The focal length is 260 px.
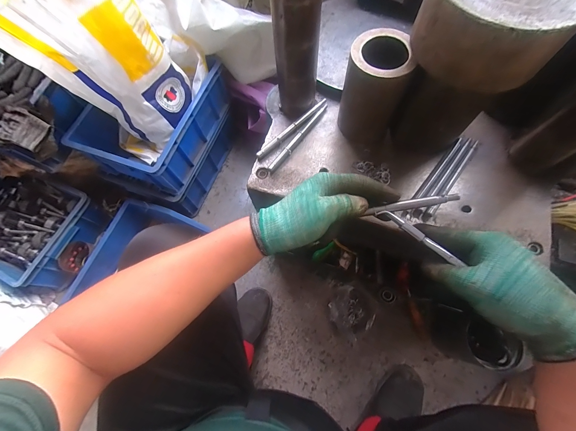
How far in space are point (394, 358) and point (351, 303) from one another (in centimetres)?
18.7

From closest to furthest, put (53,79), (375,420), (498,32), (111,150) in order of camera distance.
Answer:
(498,32), (53,79), (375,420), (111,150)

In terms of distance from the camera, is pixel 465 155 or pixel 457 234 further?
pixel 465 155

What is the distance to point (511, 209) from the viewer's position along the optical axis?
0.399 metres

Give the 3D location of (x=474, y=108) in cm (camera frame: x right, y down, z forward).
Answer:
(25.9, -14.9, 36.5)

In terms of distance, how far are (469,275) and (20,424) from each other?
38.5cm

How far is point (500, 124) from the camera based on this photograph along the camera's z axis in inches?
17.89

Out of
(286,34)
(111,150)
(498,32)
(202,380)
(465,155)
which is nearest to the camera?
(498,32)

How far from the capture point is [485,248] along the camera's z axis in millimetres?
257

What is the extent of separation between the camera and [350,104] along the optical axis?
0.400 metres

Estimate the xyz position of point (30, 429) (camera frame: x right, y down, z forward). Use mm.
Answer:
(-189, 157, 192)

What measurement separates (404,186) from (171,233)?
0.367 metres

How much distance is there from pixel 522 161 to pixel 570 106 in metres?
0.092

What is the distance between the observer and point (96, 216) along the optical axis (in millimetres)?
805

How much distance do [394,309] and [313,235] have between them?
602mm

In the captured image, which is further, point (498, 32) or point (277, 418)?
point (277, 418)

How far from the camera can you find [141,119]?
0.687 m

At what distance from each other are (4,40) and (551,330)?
2.745ft

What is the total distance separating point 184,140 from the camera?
2.295ft

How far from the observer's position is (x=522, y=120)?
0.438 meters

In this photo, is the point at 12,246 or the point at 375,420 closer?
the point at 375,420

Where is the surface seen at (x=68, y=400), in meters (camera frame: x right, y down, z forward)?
(-0.204, 0.172, 0.244)

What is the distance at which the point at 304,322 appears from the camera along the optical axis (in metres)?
0.762
